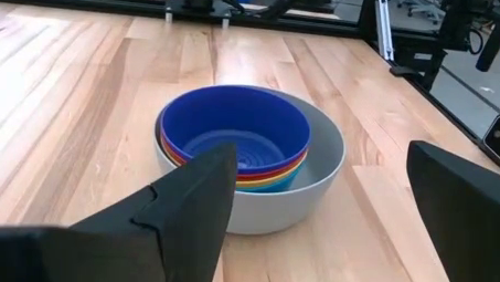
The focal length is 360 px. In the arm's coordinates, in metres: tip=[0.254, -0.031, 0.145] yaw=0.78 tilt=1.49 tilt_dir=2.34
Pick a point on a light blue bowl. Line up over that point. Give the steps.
Light blue bowl: pixel (291, 176)
Where the gripper would land: below the picture
Offset right in the picture: about 0.008 m
Offset up in the picture: about 0.134 m
Picture right, in the arm's axes = (cos(yaw), sin(yaw)) = (cos(0.78), sin(0.78)) = (0.711, 0.703)
Picture up, in the arm's axes = (-sin(yaw), cos(yaw)) = (-0.703, 0.711)
Move = offset right * picture right + offset up * picture up = 0.008 * (0.711, 0.703) + 0.134 * (-0.703, 0.711) = (-0.089, 0.101) m
Target = tip + move = (0.254, -0.031) + (-0.089, 0.101) = (0.165, 0.070) m
Length of the move = sqrt((-0.089)^2 + 0.101^2) = 0.135 m
Lined up before the move (within 0.02 m)? 0.135 >= 0.02, so no
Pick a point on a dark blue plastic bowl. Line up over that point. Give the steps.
Dark blue plastic bowl: pixel (234, 121)
Where the gripper would land: below the picture
Offset right in the picture: about -0.048 m
Offset up in the picture: about 0.208 m
Picture right, in the arm's axes = (cos(yaw), sin(yaw)) = (cos(0.78), sin(0.78)) = (0.711, 0.703)
Picture up, in the arm's axes = (-sin(yaw), cos(yaw)) = (-0.703, 0.711)
Move = offset right * picture right + offset up * picture up = -0.048 * (0.711, 0.703) + 0.208 * (-0.703, 0.711) = (-0.180, 0.114) m
Target = tip + move = (0.254, -0.031) + (-0.180, 0.114) = (0.074, 0.083) m
Length of the move = sqrt((-0.180)^2 + 0.114^2) = 0.213 m
Lined up before the move (within 0.02 m)? 0.213 >= 0.02, so no
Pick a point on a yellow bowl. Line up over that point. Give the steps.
Yellow bowl: pixel (259, 181)
Where the gripper would land: below the picture
Offset right in the picture: about -0.016 m
Offset up in the picture: about 0.113 m
Picture right, in the arm's axes = (cos(yaw), sin(yaw)) = (cos(0.78), sin(0.78)) = (0.711, 0.703)
Picture up, in the arm's axes = (-sin(yaw), cos(yaw)) = (-0.703, 0.711)
Move = offset right * picture right + offset up * picture up = -0.016 * (0.711, 0.703) + 0.113 * (-0.703, 0.711) = (-0.091, 0.069) m
Target = tip + move = (0.254, -0.031) + (-0.091, 0.069) = (0.163, 0.038) m
Length of the move = sqrt((-0.091)^2 + 0.069^2) = 0.114 m
Lined up before the move (within 0.02 m)? 0.114 >= 0.02, so no
